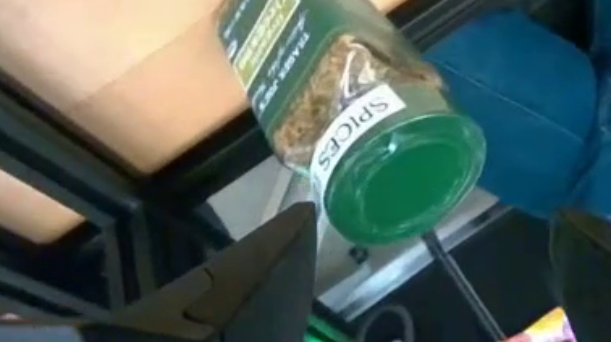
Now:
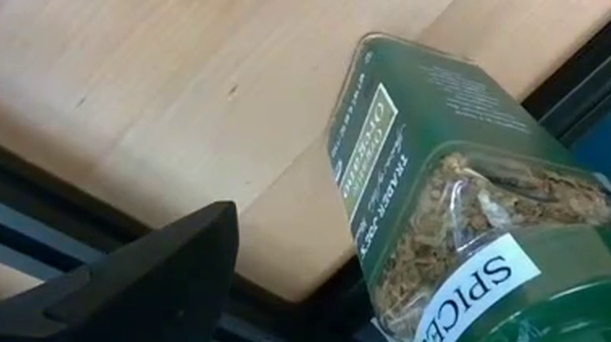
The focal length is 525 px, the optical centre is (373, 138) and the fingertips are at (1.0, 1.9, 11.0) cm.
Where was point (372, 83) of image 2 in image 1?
out of view
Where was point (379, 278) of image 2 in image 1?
[278, 123]
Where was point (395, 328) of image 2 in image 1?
[289, 159]
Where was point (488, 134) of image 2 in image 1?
[369, 26]
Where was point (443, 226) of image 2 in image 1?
[336, 83]
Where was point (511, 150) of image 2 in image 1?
[384, 38]
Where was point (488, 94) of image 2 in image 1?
[363, 3]
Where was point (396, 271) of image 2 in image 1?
[295, 117]
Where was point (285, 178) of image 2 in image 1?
[162, 53]
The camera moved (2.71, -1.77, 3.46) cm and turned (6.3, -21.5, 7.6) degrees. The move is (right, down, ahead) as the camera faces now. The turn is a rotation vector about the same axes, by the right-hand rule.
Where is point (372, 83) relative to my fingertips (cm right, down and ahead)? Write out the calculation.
Same point in image 1: out of view, so can't triangulate
Estimated depth ≈ 14.0 cm
Right of the camera = (x - centre x) × depth / focal length = (372 - 373) × 14.0 / 525 = 0.0 cm
Down from the camera = (y - centre y) × depth / focal length = (83 - 138) × 14.0 / 525 = -1.5 cm
From the fingertips = (right, down, depth) - fingertips = (0.0, -1.5, 14.0) - (1.0, 1.9, 11.0) = (-1.0, -3.4, 3.0) cm
Would closing now pinch that exact spot? no
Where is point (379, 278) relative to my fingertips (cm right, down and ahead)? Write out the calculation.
Same point in image 1: (278, 123)
Lens distortion: small
Without the rotation = (278, 123) rotated by (-6.3, 21.5, -7.6) degrees = (480, 181)
Shift in x = 480 - 379 = 101 px
Pixels from centre = 480 - 373 = 107 px
Depth = (focal length × move right - pixels from centre × move ahead) / shift = (525 × 2.71 - 107 × 3.46) / 101 = (1422.75 - 370.22) / 101 = 1052.53 / 101 = 10.4 cm
Right of the camera = (x - centre x) × depth / focal length = (379 - 373) × 10.4 / 525 = 0.1 cm
Down from the camera = (y - centre y) × depth / focal length = (278 - 138) × 10.4 / 525 = 2.8 cm
From the fingertips = (right, down, depth) - fingertips = (0.1, 2.8, 10.4) - (1.0, 1.9, 11.0) = (-0.9, 0.9, -0.6) cm
Would closing now pinch that exact spot? yes
